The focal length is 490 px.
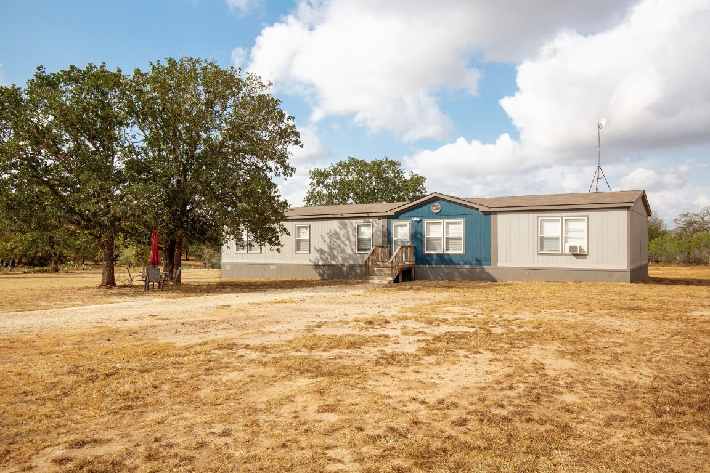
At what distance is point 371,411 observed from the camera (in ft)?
14.1

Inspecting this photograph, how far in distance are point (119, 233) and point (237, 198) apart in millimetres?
4594

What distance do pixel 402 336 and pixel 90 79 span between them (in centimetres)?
1474

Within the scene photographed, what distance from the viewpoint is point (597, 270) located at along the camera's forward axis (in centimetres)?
1853

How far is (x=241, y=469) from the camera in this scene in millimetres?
3234

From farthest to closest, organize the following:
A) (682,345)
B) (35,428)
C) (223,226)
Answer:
(223,226) → (682,345) → (35,428)

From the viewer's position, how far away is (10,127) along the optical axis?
16.5m

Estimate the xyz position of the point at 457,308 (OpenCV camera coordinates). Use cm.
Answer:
(240, 168, 1139)

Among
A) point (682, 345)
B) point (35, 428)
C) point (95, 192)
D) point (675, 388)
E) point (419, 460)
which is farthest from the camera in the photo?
point (95, 192)

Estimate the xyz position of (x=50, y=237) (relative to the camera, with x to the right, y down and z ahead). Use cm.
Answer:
(-1367, 4, 2183)

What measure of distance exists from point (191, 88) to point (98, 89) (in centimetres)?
305

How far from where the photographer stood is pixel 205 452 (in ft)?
11.4

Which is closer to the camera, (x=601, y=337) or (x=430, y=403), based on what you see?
(x=430, y=403)

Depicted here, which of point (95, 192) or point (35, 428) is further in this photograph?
point (95, 192)

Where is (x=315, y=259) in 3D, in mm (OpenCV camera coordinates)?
(-1930, 1140, 24000)

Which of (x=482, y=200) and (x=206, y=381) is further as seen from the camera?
(x=482, y=200)

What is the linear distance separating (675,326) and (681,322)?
2.07 feet

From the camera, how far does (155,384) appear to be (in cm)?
510

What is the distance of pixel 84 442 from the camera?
3674 millimetres

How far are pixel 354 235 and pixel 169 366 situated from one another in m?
17.5

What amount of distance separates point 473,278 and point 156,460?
18.3m

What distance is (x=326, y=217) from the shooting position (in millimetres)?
23672

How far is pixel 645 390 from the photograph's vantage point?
4.94 m
